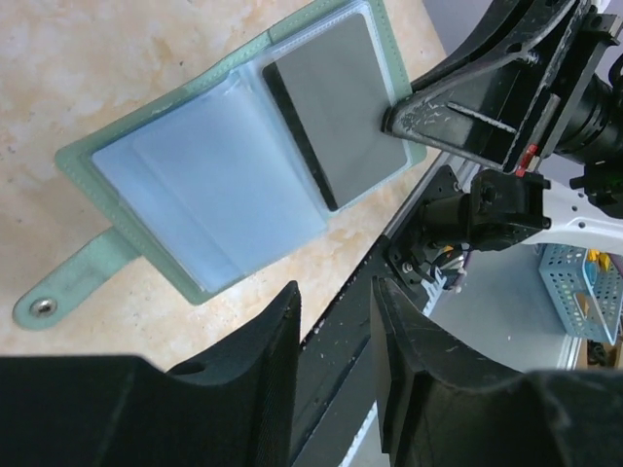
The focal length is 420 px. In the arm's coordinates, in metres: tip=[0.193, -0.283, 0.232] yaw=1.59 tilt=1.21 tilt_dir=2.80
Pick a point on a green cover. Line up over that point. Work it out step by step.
Green cover: pixel (75, 164)
Where the gripper would land: (138, 302)
Error right in the image ≈ -0.075 m
Error up in the image ≈ 0.045 m
Image right, in the arm's axes = (cos(yaw), sin(yaw)) = (cos(1.59), sin(1.59)) = (-0.019, 1.000)
Image up, in the arm's axes = (-sin(yaw), cos(yaw)) = (-1.000, -0.019)
Move = error right × image right + error up × image up = -0.075 × (-0.019, 1.000) + 0.045 × (-1.000, -0.019) = (-0.044, -0.076) m
New position = tip + move = (0.193, -0.283) + (-0.044, -0.076) = (0.149, -0.359) m
Distance to move = √((-0.044)² + (-0.076)²) = 0.088 m
Already lined up (within 0.02 m)? 0.088 ≥ 0.02, so no
